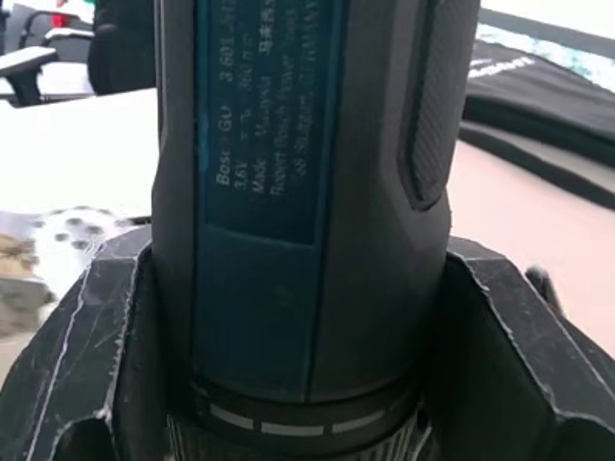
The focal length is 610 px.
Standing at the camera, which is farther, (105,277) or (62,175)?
(62,175)

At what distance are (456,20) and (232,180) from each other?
0.091 ft

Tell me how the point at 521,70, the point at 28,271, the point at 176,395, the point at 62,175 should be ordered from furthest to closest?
1. the point at 521,70
2. the point at 62,175
3. the point at 28,271
4. the point at 176,395

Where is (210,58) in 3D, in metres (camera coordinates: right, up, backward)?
(-0.010, 0.017, -0.060)

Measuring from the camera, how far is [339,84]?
0.192 feet

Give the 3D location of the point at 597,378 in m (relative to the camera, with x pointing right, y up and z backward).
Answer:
(0.029, -0.014, -0.065)

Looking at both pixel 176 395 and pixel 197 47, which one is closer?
pixel 197 47

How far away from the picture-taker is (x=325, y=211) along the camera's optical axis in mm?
63

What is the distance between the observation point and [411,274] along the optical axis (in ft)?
0.233

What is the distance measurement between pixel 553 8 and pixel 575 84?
1.003 ft

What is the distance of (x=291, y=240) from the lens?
0.065 metres

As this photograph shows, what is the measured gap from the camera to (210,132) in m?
0.063

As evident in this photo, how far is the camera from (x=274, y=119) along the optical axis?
6.1 centimetres

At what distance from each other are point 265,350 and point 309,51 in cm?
3.4

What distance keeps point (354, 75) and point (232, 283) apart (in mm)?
27

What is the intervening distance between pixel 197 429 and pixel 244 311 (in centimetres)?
2.2

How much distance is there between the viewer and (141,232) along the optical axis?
3.40 inches

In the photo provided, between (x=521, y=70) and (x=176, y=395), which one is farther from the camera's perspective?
(x=521, y=70)

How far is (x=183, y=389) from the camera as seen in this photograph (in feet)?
0.261

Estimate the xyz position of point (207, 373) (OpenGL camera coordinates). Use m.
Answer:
(-0.012, -0.017, -0.075)

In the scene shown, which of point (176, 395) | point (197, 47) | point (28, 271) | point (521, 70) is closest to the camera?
point (197, 47)

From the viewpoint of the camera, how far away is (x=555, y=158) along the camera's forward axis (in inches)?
23.45
